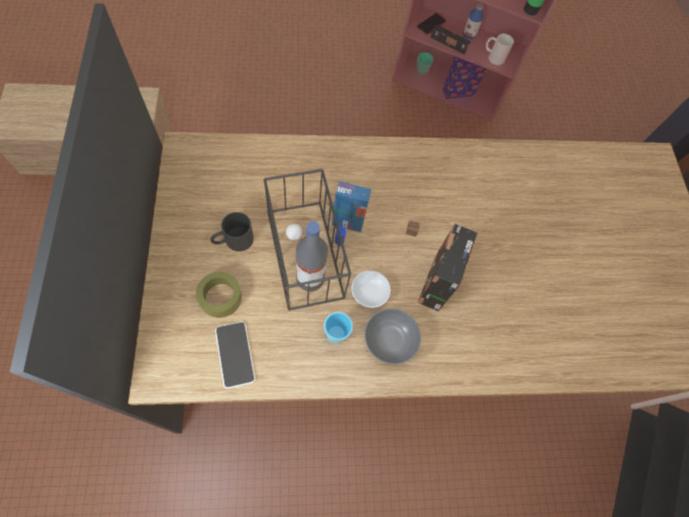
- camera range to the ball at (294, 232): 4.5 feet
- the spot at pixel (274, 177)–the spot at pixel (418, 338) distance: 1.8 feet
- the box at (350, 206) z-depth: 4.3 feet
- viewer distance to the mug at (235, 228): 4.6 feet
